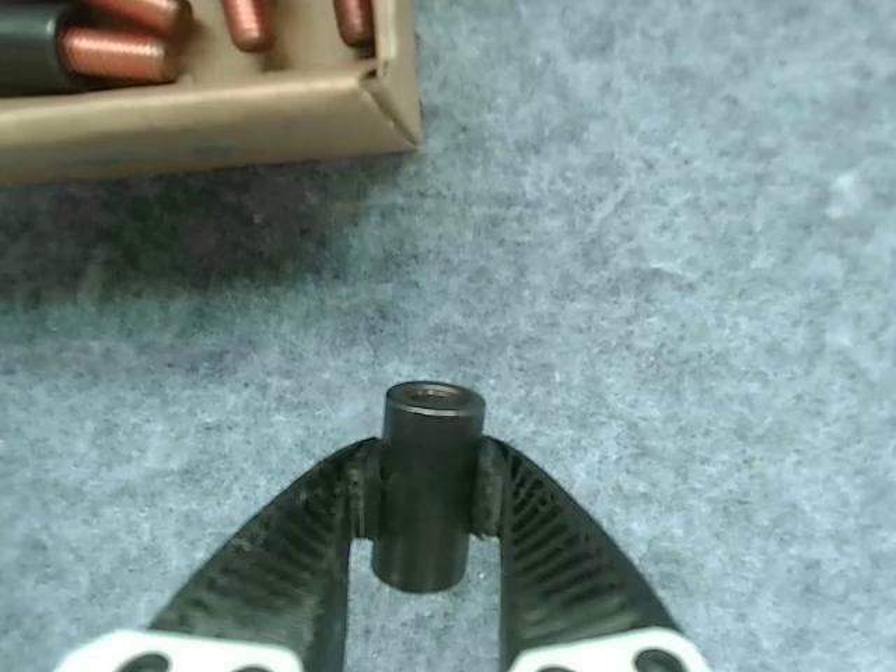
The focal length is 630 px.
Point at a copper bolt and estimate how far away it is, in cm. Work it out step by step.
Position in the image: (107, 55)
Endpoints: (117, 79), (123, 32)
Size in pixels = √((123 − 117)² + (79 − 32)²) = 47 px
Physical size ≈ 1.0 cm
Depth = focal length × physical size / size in pixels = 630 × 1.0 / 47 = 13.4 cm
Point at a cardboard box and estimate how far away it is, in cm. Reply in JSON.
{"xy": [318, 98], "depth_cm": 9.6}
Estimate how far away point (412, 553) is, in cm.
11.5
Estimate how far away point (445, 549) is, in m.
0.115
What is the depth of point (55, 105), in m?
0.099
